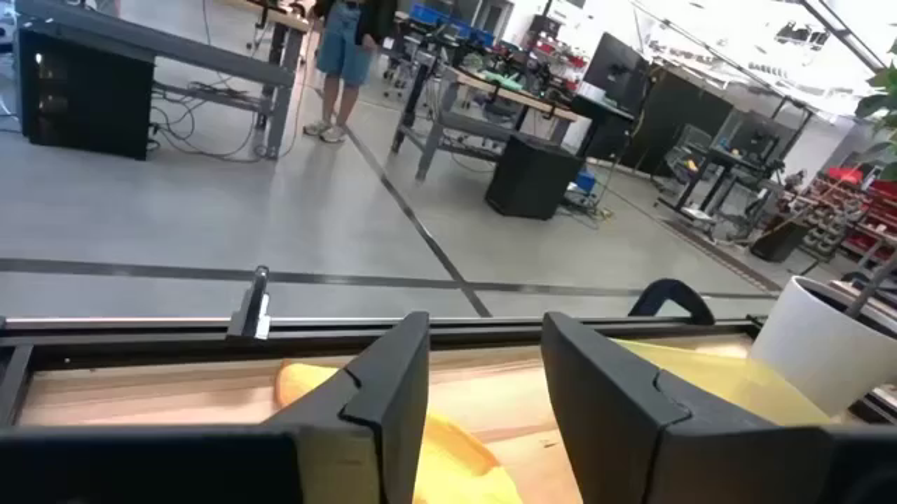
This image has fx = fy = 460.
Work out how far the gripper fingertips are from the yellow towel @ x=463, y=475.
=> 0.212 m
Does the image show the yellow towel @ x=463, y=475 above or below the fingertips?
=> below
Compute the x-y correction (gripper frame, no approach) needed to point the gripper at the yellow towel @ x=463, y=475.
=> left: 0.003 m, down: 0.171 m
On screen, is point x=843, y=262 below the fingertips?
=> no
